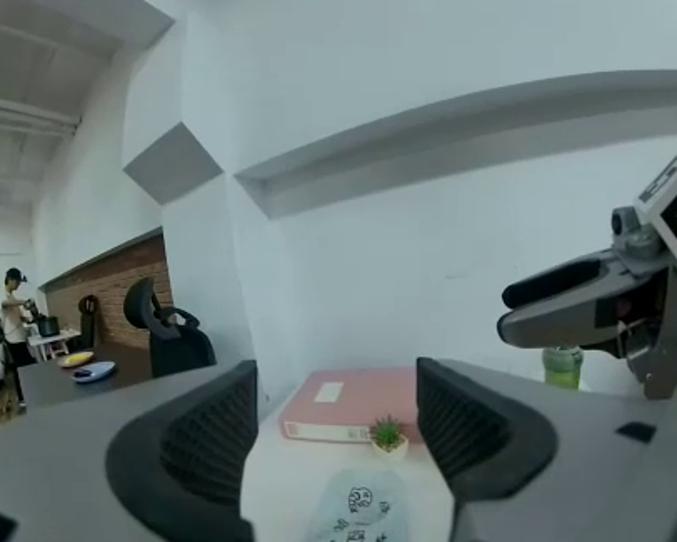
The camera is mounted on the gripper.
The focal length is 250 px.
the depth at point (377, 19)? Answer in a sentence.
I'd estimate 498 mm.
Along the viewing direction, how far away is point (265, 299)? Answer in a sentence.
I'd say 832 mm.
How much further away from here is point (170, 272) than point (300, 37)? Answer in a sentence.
That's about 310 mm.
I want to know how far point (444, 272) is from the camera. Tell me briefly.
Approximately 703 mm.
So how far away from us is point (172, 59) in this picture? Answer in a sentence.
I'd estimate 584 mm.
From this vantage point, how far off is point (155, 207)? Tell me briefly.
1008 mm or so.
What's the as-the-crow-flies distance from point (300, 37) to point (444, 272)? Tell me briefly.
Best guess: 859 mm.
